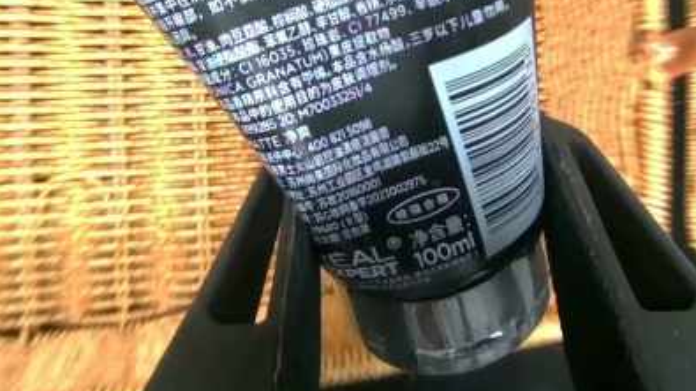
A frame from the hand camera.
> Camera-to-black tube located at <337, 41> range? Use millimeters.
69
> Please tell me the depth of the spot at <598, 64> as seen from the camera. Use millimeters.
215
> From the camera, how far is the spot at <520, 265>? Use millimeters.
100
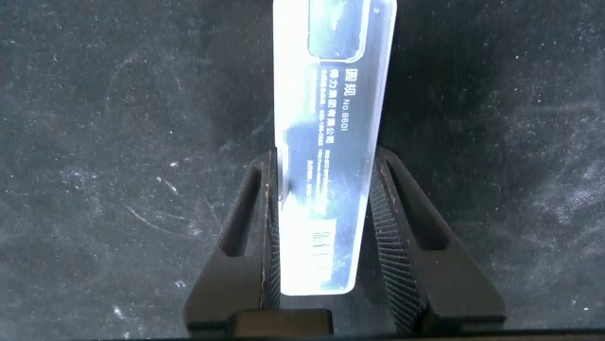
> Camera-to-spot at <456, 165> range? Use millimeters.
120
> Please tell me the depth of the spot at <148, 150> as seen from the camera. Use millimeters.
115
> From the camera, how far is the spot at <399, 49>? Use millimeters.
99
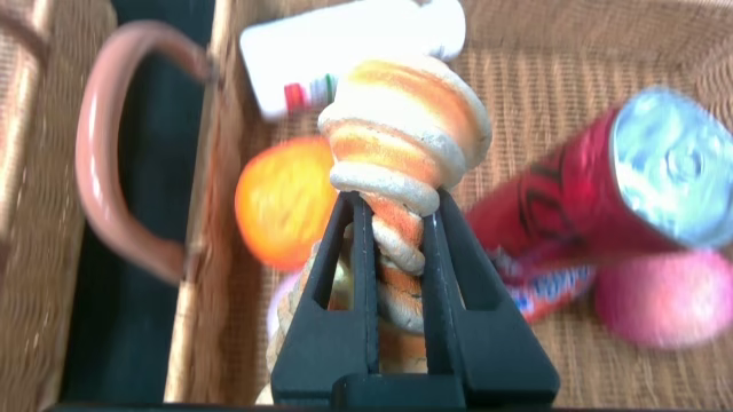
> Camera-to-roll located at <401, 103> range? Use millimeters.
107
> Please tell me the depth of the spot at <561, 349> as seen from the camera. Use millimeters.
258
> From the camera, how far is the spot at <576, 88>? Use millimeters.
315
